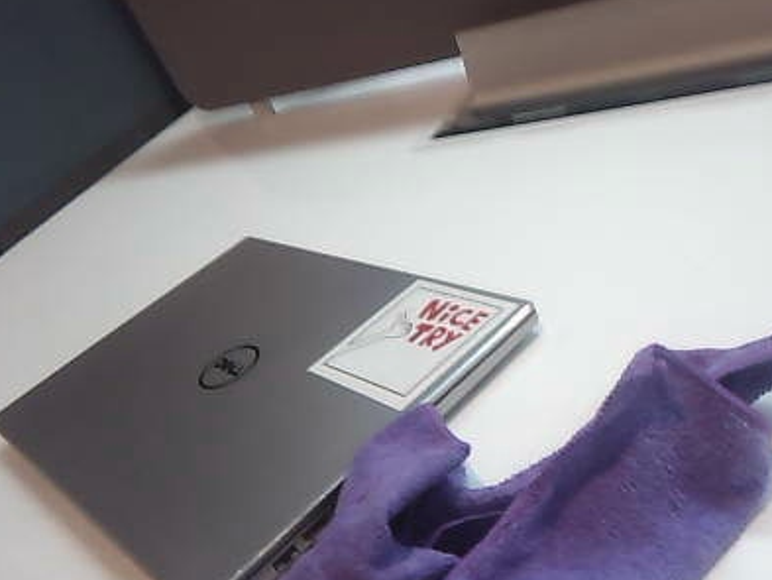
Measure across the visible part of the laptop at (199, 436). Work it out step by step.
True size: about 22.3 cm
Endpoints: (105, 528), (375, 267)
Size in the image = sqrt((375 - 105)^2 + (528 - 267)^2) = 376 px
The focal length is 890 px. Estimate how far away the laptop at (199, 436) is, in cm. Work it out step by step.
Distance = focal length * true size / size in the image = 890 * 22.3 / 376 = 52.8 cm
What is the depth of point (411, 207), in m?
0.682
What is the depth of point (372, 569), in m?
0.323
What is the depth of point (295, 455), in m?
0.445
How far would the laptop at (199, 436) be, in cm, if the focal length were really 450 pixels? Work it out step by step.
Distance = focal length * true size / size in the image = 450 * 22.3 / 376 = 26.7 cm
